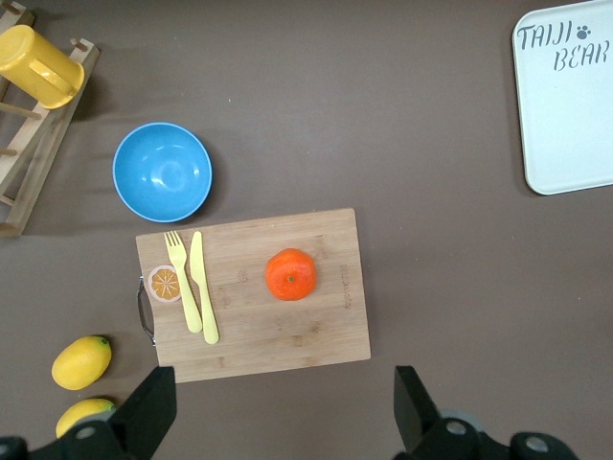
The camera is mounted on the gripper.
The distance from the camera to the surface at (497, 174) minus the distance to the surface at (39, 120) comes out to seven centimetres.
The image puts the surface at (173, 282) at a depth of fifty-five centimetres.
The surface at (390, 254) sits fifty-seven centimetres from the camera.
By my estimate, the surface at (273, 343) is fifty-seven centimetres from the camera.
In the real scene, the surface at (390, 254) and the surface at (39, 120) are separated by fifty-two centimetres, point to point.
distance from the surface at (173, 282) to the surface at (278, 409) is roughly twenty-six centimetres
